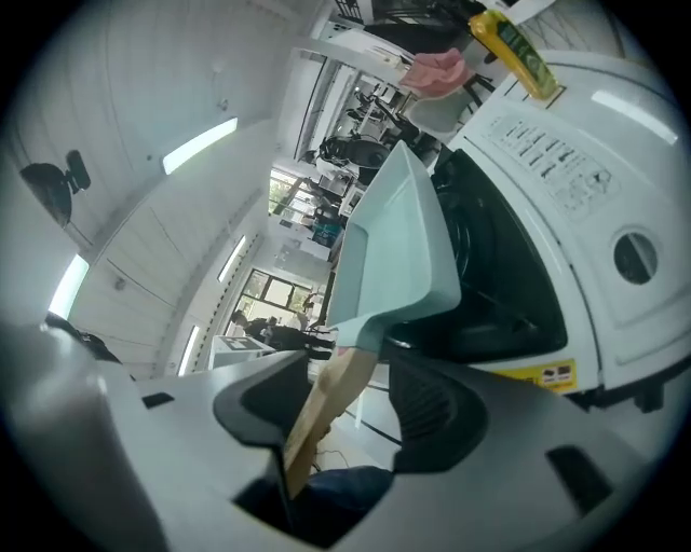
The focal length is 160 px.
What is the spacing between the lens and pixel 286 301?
4.99 meters

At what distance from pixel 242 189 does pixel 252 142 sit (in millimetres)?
995

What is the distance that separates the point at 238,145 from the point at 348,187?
205.2 cm

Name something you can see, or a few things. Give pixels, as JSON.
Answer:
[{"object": "handle", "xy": [333, 401]}]

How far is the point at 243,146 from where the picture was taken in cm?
215.4

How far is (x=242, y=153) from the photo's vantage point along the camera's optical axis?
225.6 cm

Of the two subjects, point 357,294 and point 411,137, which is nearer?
point 357,294

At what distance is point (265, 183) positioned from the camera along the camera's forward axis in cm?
364.5

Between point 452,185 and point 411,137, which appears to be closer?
point 452,185

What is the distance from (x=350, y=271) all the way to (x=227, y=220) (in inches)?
151.07

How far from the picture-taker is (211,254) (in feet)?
8.70

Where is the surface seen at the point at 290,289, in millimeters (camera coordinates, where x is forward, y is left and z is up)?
(5180, 1781, -480)

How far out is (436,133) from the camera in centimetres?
58.3

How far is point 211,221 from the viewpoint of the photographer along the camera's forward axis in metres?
2.38

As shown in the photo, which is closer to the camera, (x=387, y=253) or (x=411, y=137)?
(x=387, y=253)

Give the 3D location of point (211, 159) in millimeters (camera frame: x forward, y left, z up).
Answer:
(1647, 1932, 1673)

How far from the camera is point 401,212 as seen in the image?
0.19 metres

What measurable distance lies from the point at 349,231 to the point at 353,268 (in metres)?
0.07
